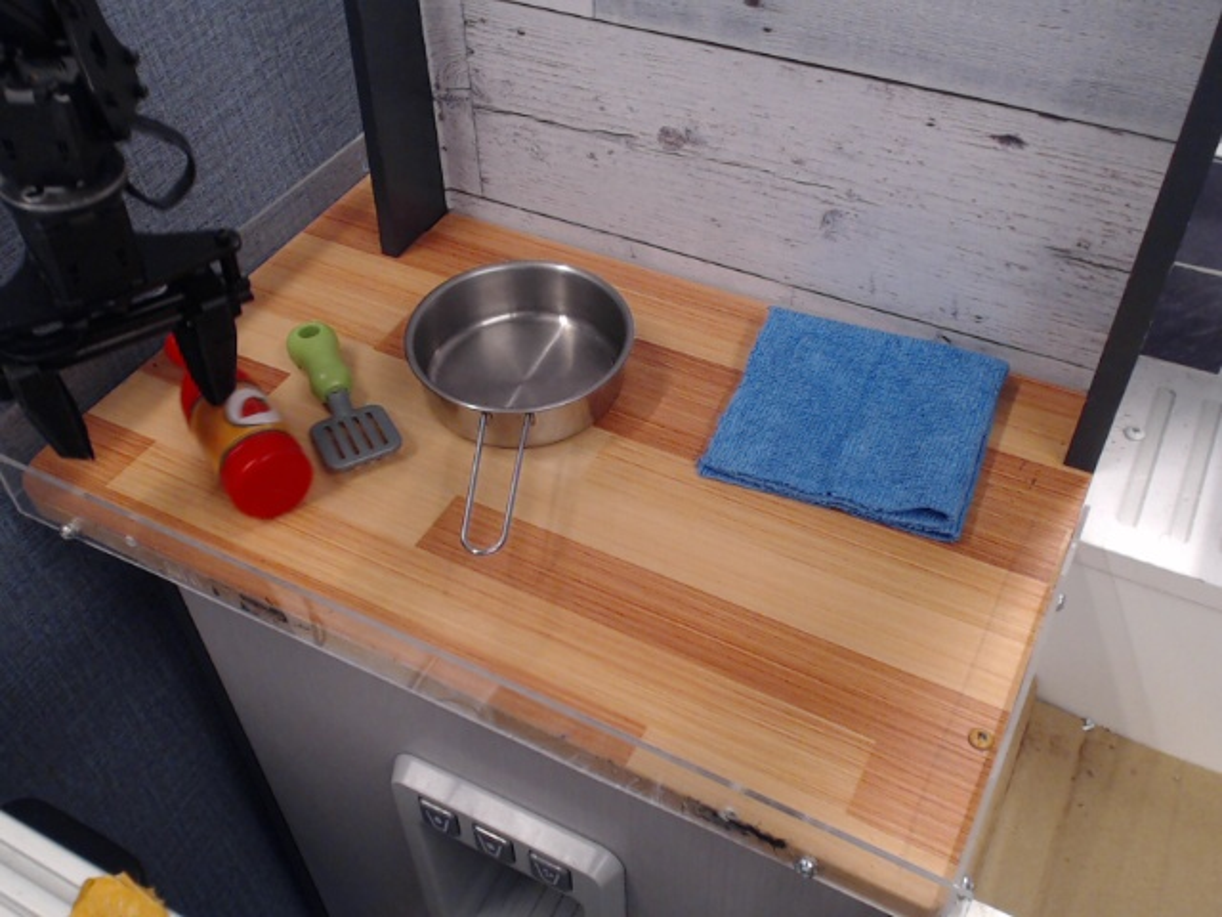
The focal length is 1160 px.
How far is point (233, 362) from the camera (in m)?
0.448
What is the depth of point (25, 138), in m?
0.352
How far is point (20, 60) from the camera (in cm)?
35.3
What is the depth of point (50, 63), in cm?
35.3
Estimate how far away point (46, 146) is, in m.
0.354
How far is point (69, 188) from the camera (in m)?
0.365
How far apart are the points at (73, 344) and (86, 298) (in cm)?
2.4
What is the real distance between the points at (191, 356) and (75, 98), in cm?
13.2
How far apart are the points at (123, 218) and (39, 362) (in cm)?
6.2
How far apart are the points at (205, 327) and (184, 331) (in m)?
0.030
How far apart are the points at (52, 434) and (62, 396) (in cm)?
1.7
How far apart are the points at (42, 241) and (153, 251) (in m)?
0.049
